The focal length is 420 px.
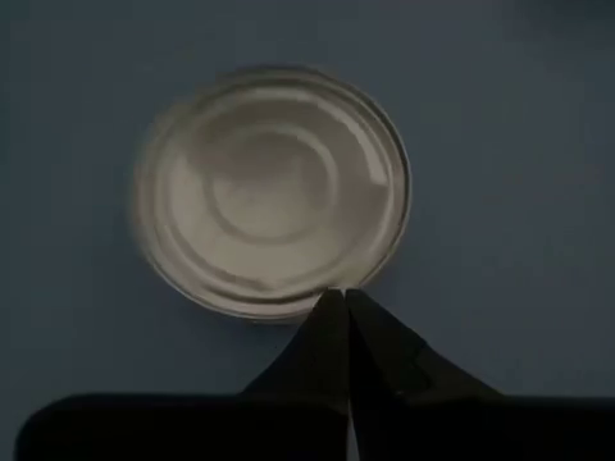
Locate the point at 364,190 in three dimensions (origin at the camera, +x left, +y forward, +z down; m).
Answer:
(-0.018, 0.132, -0.013)

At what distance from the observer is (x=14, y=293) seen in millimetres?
146

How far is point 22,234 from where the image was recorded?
15.4cm

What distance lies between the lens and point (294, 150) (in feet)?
0.443

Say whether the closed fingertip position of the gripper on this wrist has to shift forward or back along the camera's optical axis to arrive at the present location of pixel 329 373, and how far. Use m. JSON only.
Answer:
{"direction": "back", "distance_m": 0.047}

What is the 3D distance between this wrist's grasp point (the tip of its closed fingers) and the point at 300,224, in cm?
3.4

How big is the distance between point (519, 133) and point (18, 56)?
0.713ft

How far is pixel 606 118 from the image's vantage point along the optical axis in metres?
0.170

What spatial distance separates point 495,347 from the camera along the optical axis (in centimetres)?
14.0

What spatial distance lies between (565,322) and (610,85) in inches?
4.16

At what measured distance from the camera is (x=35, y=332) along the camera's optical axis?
0.142 meters

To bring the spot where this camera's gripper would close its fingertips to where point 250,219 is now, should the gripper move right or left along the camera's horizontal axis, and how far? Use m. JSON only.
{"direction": "left", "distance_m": 0.027}

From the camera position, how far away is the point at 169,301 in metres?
0.145

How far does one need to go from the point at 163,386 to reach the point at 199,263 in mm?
44

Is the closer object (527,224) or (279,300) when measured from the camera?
(279,300)

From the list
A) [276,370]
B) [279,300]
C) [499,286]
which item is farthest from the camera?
[499,286]

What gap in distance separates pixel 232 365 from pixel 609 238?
142mm

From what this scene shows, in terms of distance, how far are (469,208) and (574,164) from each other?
0.047m

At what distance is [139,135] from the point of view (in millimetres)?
168

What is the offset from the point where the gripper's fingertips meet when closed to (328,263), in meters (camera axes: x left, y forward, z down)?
(0.003, 0.018, -0.009)

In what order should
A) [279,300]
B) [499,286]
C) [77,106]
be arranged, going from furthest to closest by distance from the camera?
[77,106] > [499,286] > [279,300]

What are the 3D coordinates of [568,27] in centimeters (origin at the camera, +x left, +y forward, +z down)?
(-11.6, 18.6, -9.0)

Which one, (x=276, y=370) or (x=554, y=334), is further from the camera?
(x=554, y=334)

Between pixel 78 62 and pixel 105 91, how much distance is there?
22 millimetres

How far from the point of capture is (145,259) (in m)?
0.151

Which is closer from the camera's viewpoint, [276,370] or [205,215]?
[276,370]

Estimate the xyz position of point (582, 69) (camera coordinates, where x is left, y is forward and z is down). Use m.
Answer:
(-0.117, 0.178, -0.069)
